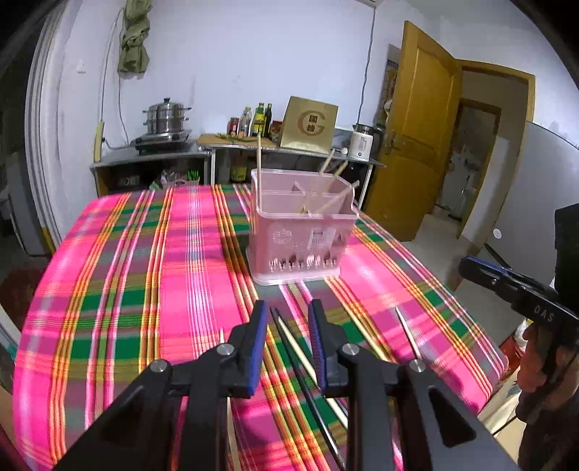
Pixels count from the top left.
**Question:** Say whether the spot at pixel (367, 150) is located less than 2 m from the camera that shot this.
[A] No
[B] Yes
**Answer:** [B]

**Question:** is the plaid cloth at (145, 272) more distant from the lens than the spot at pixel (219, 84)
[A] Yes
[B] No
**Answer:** [B]

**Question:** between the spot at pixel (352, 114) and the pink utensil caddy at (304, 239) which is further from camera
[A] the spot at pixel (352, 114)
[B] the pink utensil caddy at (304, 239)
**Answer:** [A]

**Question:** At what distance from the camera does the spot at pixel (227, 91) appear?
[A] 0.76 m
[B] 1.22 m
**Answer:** [B]

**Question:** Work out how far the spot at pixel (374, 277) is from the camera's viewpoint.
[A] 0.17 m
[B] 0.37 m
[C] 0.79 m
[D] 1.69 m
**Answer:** [B]

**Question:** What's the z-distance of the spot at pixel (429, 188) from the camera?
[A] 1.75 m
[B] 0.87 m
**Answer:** [A]

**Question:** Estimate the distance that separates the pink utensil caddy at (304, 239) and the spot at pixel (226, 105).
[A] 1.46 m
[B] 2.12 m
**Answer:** [A]

